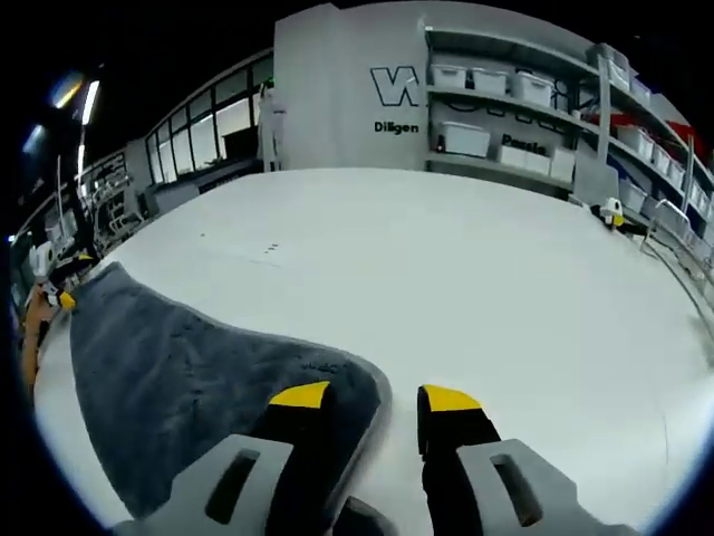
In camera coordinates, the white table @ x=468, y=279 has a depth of 9.1 in.
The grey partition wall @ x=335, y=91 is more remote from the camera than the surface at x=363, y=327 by 67.4 in.
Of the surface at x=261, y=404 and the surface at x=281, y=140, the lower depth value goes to the surface at x=261, y=404.
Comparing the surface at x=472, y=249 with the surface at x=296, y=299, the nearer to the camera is the surface at x=296, y=299.
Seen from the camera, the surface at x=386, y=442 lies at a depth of 4.3 in.
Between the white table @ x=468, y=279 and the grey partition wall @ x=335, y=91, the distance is 103.6 in.
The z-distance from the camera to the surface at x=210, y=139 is 125.3 in.
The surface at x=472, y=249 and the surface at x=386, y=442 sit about 9.7 in from each other.
